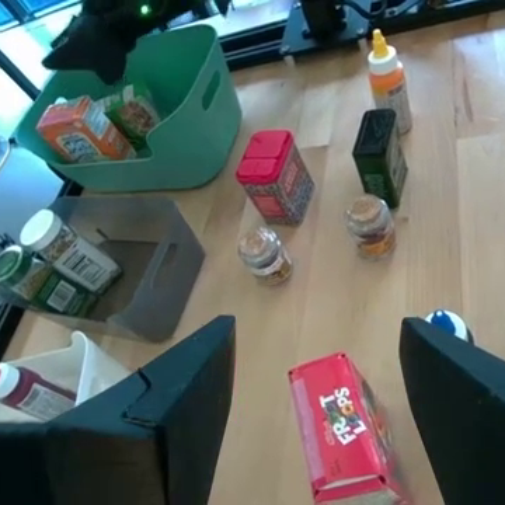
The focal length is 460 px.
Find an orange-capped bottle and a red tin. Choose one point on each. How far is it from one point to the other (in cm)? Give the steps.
Orange-capped bottle: at (386, 82), depth ~ 45.1 cm
Red tin: at (275, 176), depth ~ 43.5 cm
Difference across the image ~ 14.7 cm
Depth difference = 45.1 - 43.5 = 1.6 cm
Total distance = sqrt(difference across the image**2 + depth difference**2) = sqrt(14.7**2 + 1.6**2) = 14.8 cm
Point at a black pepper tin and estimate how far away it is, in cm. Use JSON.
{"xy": [379, 157], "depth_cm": 40.0}
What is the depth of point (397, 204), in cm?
45.5
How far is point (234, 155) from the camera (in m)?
0.594
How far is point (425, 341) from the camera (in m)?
0.089
